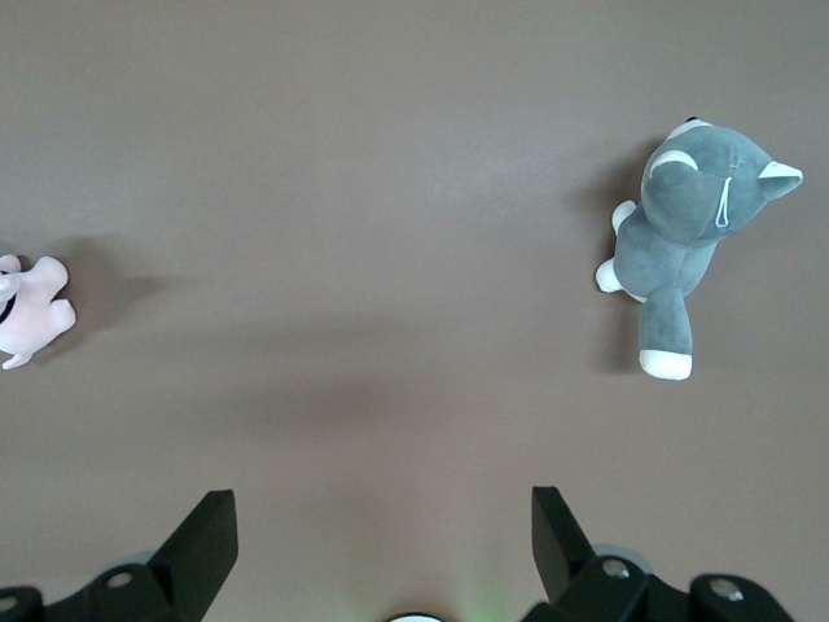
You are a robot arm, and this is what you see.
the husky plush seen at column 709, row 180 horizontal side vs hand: right
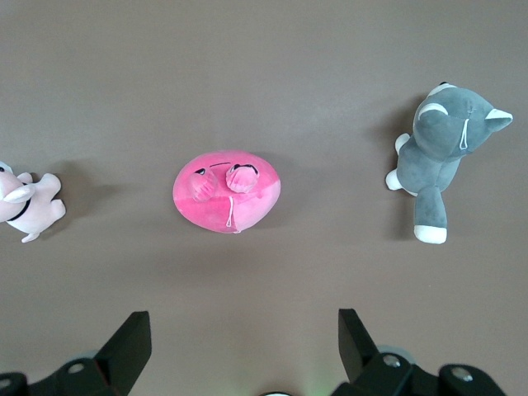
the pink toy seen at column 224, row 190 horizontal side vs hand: left
